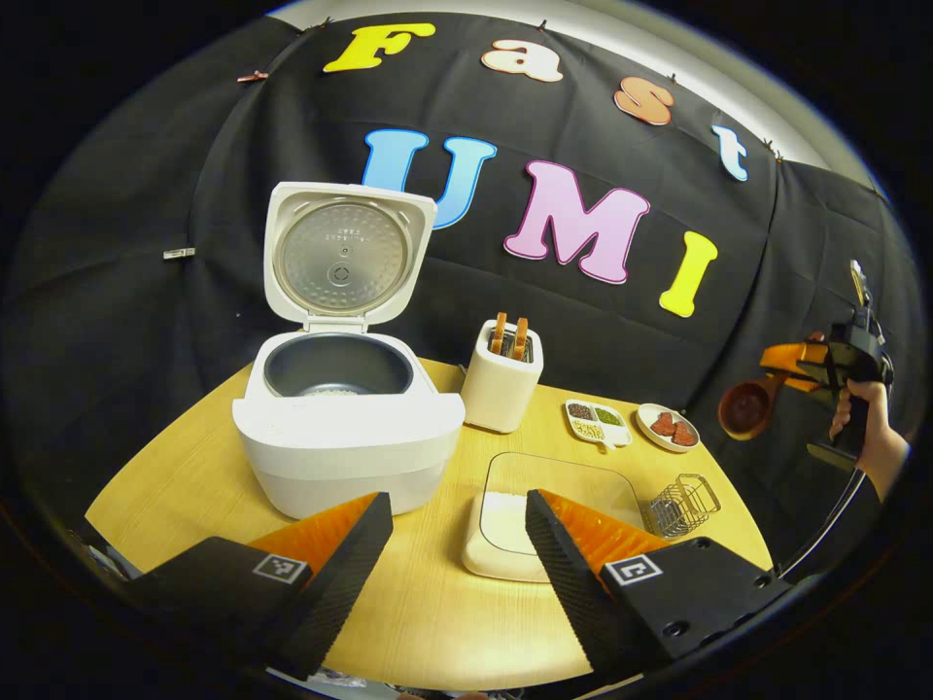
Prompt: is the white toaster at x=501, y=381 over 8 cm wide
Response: Yep

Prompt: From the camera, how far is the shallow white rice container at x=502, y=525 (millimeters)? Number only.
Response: 351

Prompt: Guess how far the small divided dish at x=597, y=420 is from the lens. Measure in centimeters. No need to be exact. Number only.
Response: 65

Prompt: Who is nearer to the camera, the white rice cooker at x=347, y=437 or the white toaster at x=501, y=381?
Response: white rice cooker

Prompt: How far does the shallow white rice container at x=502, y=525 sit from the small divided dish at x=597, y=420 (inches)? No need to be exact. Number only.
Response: 16

